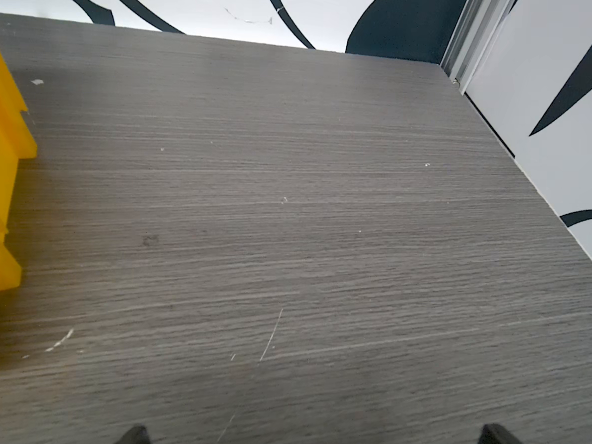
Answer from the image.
Say whether the spot at pixel column 238, row 347 sits closer to the lens than the spot at pixel column 148, row 226 does. Answer in JSON.
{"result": true}
Tell me the distance between the spot at pixel column 291, row 259 and the spot at pixel column 148, row 226. Answer in centimeters. Roughly is fine. Answer in JSON.
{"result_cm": 8}
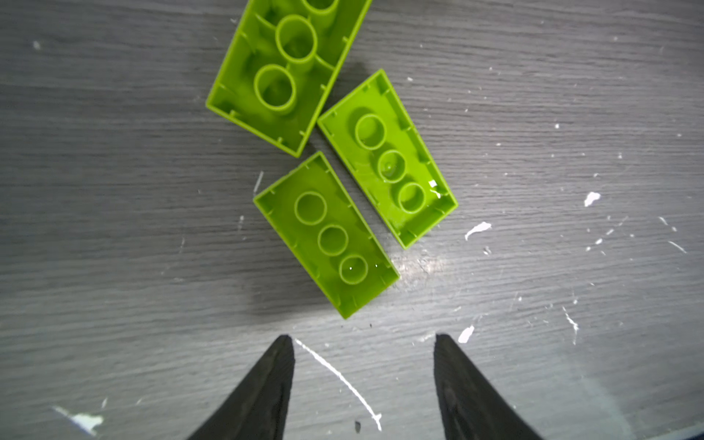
Say whether the spot at pixel column 213, row 304 sits closer to the lens than the spot at pixel column 612, row 376 does. Answer in JSON.
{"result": true}
Tell me the distance between the spot at pixel column 612, row 376 and the spot at pixel column 213, row 304. Answer in centimeters. Roughly is fine. Answer in JSON.
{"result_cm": 27}
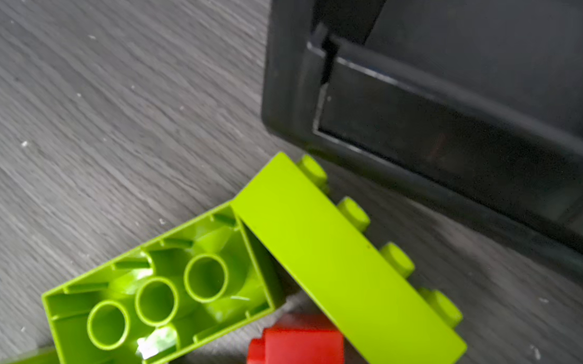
Say whether the spot at pixel column 376, row 101 sits closer to the lens than the spot at pixel column 283, row 291 does. Answer in JSON.
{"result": true}
Tell me the distance between the spot at pixel column 283, row 291 and the spot at pixel column 497, row 184. Answer in centimeters. Roughly is fine. Answer in JSON.
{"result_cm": 7}
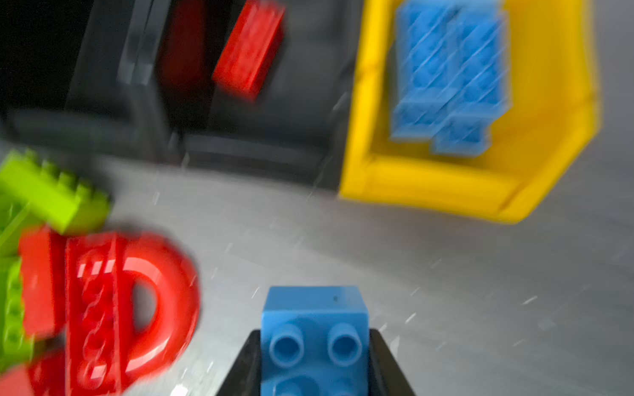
Tell me the distance between the spot at pixel column 74, row 98 and the spot at pixel column 217, row 266. Answer in centimeters. Roughly is fine. Answer in JSON.
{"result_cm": 18}
